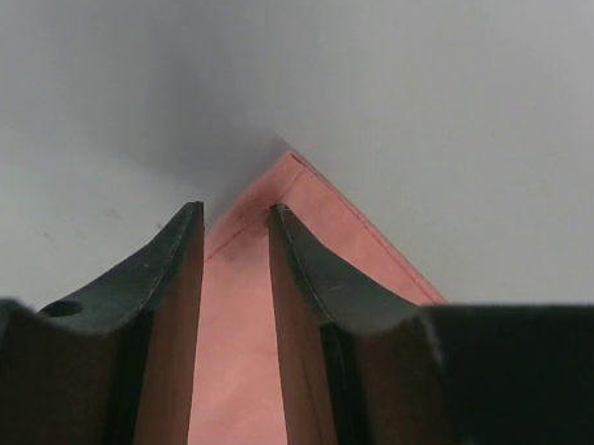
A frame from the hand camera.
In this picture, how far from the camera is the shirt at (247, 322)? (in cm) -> 18.3 centimetres
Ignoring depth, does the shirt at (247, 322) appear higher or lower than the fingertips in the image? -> lower
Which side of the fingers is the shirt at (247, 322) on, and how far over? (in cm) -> right by 0.4 centimetres
